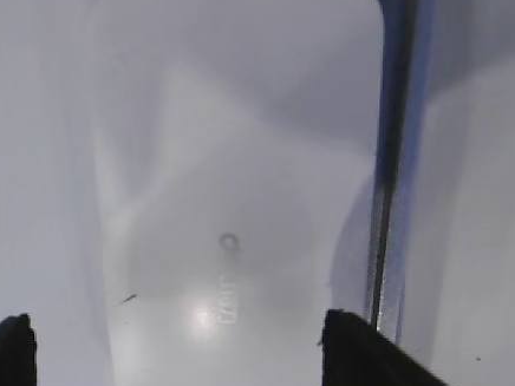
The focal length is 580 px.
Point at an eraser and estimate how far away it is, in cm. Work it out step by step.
Position in the image: (232, 228)
Opposite edges: (102, 223), (344, 223)
Apparent span = 344 - 102 = 242 px
Physical span ~ 5.7 cm
Depth = focal length * physical span / apparent span = 580 * 5.7 / 242 = 13.7 cm
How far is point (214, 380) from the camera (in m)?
0.148
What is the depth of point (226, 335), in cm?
14.4
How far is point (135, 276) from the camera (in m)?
0.141
